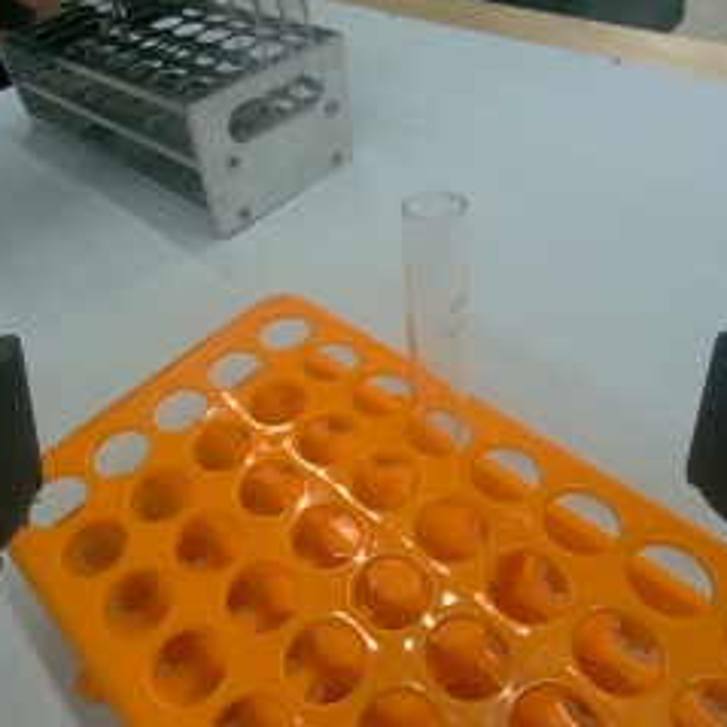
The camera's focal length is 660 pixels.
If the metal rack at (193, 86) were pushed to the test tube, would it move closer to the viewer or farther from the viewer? closer
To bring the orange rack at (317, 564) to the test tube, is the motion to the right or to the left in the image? right
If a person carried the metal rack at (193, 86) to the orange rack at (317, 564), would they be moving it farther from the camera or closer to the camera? closer
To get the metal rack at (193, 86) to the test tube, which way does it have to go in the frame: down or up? down
